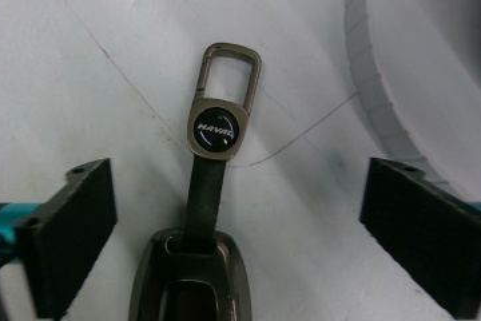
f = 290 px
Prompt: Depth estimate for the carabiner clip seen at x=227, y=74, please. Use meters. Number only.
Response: 0.109

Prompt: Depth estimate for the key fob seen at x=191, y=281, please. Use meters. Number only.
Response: 0.092

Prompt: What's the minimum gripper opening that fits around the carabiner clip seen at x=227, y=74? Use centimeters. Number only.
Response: 2.1

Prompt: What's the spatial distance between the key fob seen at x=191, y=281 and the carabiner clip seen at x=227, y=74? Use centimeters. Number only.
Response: 7.4

